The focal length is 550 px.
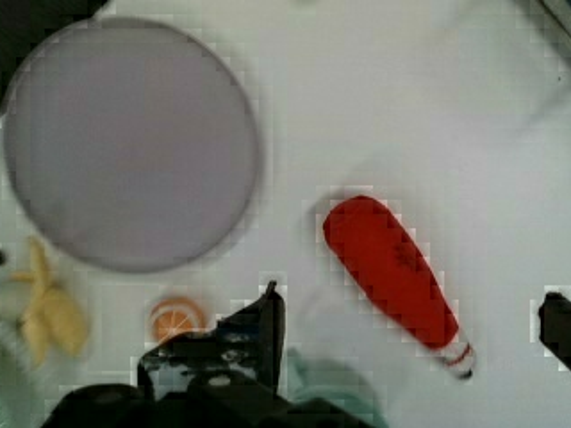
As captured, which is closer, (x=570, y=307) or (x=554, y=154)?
(x=570, y=307)

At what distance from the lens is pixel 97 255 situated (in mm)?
540

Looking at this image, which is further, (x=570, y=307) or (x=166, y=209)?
(x=166, y=209)

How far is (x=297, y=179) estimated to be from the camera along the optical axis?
542 mm

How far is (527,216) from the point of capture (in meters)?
0.540

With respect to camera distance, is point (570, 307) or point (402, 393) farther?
point (402, 393)

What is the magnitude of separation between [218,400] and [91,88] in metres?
0.482

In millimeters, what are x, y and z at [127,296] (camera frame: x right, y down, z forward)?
(-156, 82, 551)

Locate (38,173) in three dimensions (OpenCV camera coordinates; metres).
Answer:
(-0.233, -0.038, 0.529)

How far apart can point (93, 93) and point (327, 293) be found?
294mm

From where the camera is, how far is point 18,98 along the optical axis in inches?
20.45

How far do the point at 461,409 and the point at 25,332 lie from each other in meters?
0.427

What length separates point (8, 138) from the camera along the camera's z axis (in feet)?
1.732

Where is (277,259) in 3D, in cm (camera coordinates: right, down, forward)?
(-0.8, 4.5, 54.6)

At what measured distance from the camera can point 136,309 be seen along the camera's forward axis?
0.552 metres

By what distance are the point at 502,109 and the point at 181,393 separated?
509 millimetres

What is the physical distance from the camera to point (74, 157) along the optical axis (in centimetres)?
52.7

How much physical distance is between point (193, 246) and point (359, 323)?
182mm

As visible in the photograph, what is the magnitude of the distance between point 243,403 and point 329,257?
0.455 m

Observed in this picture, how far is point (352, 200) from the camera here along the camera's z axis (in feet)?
1.721

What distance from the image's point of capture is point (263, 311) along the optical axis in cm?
13.7
